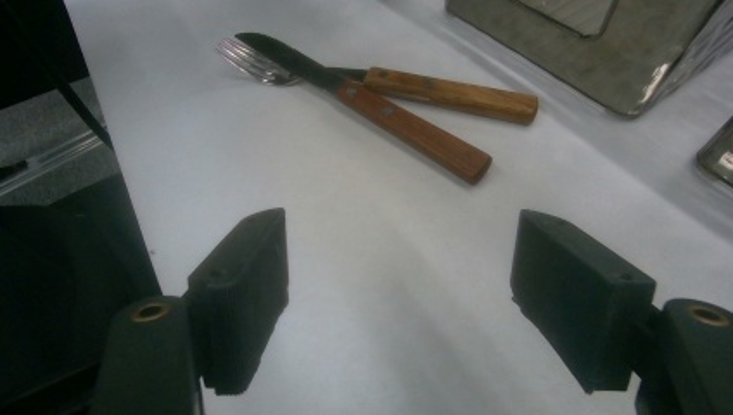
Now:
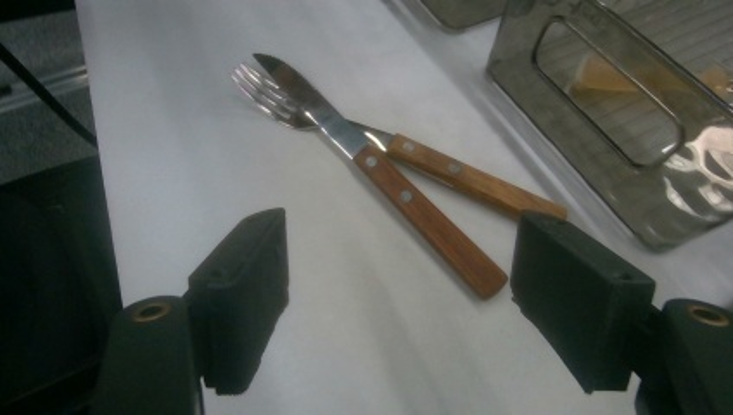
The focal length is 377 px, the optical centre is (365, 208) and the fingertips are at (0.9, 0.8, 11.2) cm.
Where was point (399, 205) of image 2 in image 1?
[381, 120]
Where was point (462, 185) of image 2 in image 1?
[437, 96]
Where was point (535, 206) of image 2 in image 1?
[507, 100]
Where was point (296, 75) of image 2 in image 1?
[275, 42]
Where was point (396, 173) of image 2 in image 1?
[376, 97]
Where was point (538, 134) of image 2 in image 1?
[502, 48]
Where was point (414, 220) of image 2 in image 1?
[397, 129]
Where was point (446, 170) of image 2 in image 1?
[420, 86]
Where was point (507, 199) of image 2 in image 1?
[479, 98]
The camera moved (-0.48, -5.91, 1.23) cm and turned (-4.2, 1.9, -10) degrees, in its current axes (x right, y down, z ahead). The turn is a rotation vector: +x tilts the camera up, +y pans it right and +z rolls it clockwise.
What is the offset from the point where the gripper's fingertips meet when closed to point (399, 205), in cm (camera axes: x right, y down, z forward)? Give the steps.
Match in image 1: (381, 120)
Lens distortion: small
Corrected for the turn = (381, 120) rotated by (4.2, -1.9, 10) degrees = (386, 94)
Shift in y = 94 - 205 = -111 px
Pixels from centre = 94 - 208 = -114 px
Depth = (focal length * move down - pixels from centre * move ahead) / shift = (377 * (-5.91) - (-114) * 1.23) / (-111) = (-2228.07 - (-140.22)) / (-111) = -2087.85 / (-111) = 18.8 cm
Right of the camera = (x - centre x) * depth / focal length = (399 - 365) * 18.8 / 377 = 1.7 cm
Down from the camera = (y - centre y) * depth / focal length = (205 - 208) * 18.8 / 377 = -0.1 cm
Offset = (right, down, depth) - fingertips = (1.7, -0.1, 18.8) - (0.9, 0.8, 11.2) = (0.8, -0.9, 7.6) cm
Between the fingers? no
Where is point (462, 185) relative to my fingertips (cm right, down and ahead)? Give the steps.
Match in image 1: (437, 96)
Lens distortion: small
Corrected for the turn = (437, 96) rotated by (4.2, -1.9, 10) degrees = (447, 80)
Shift in y = 80 - 185 = -105 px
Pixels from centre = 80 - 208 = -128 px
Depth = (focal length * move down - pixels from centre * move ahead) / shift = (377 * (-5.91) - (-128) * 1.23) / (-105) = (-2228.07 - (-157.44)) / (-105) = -2070.63 / (-105) = 19.7 cm
Right of the camera = (x - centre x) * depth / focal length = (462 - 365) * 19.7 / 377 = 5.1 cm
Down from the camera = (y - centre y) * depth / focal length = (185 - 208) * 19.7 / 377 = -1.2 cm
Offset = (right, down, depth) - fingertips = (5.1, -1.2, 19.7) - (0.9, 0.8, 11.2) = (4.2, -2.0, 8.5) cm
Between the fingers? no
